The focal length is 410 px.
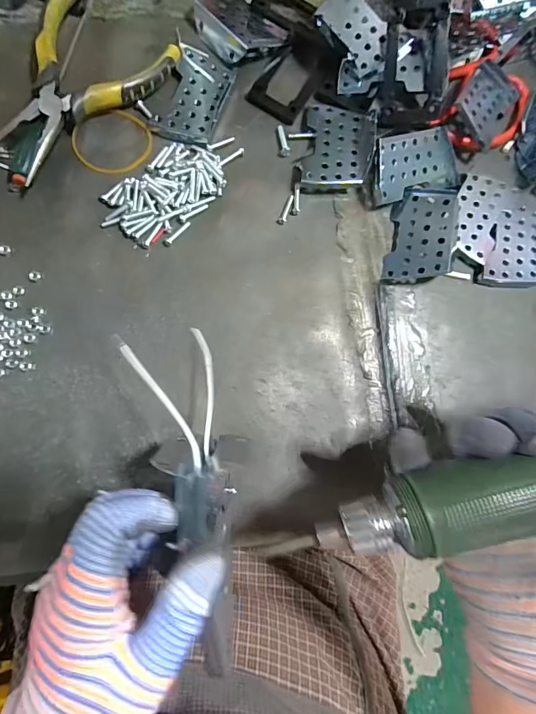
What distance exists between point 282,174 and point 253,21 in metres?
0.125

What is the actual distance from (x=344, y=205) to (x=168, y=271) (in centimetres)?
14.1

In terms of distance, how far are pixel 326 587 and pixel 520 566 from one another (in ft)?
0.777

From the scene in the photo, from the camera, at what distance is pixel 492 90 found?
13.32 inches

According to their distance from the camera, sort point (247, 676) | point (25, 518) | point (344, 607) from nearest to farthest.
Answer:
point (25, 518) < point (247, 676) < point (344, 607)

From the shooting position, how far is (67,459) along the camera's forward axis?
0.854ft

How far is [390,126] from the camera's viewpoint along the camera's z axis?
32.1cm

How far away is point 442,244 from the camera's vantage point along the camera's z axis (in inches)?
11.87

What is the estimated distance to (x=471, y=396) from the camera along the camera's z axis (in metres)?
0.317

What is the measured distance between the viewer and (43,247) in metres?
0.274

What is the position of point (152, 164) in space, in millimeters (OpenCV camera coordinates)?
(-85, -141, 291)

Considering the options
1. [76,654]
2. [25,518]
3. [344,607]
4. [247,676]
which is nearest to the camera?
[76,654]

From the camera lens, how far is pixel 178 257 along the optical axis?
290 mm

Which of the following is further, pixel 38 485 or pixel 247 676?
pixel 247 676

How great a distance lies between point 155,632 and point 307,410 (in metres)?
0.158

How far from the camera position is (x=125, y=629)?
0.598 ft

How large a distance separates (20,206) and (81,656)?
0.273 metres

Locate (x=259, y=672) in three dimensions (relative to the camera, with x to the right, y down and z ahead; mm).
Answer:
(-8, 228, 304)

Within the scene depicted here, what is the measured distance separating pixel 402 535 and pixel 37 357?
24.0 centimetres

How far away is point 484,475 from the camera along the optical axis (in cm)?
20.4

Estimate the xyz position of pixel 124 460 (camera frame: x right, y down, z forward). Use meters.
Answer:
(-0.095, 0.067, 0.265)

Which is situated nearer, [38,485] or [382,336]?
[38,485]

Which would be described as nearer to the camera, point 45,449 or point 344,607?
point 45,449
